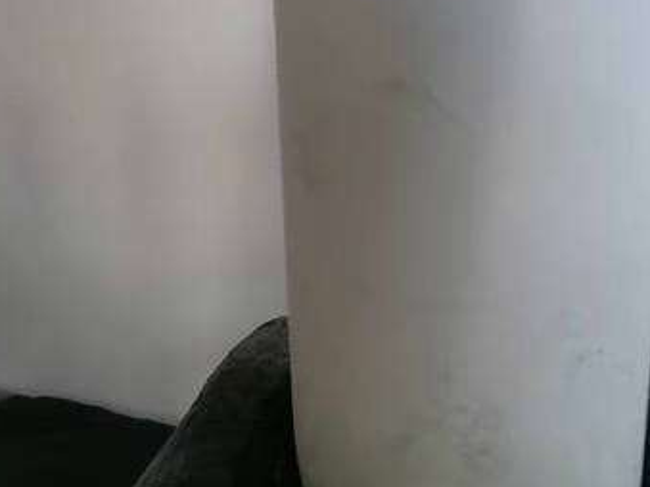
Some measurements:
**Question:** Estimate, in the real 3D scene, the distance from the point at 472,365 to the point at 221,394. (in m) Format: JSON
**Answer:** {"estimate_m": 0.026}

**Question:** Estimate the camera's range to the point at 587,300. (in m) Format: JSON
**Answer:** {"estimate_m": 0.057}

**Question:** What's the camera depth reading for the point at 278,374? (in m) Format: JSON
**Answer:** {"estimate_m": 0.074}

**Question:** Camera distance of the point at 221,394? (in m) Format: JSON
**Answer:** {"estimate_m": 0.072}

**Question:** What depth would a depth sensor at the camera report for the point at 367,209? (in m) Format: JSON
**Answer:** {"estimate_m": 0.058}

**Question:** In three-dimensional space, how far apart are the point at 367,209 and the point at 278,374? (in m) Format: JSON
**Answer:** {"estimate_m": 0.023}

